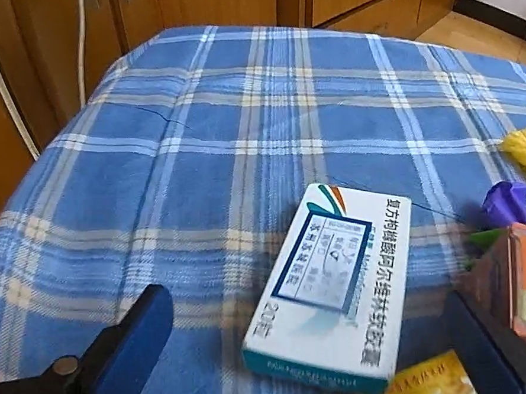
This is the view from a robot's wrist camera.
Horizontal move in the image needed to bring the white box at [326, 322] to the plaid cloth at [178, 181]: left.
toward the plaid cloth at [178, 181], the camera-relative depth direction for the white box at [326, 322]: farther
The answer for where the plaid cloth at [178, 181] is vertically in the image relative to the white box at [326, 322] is up.
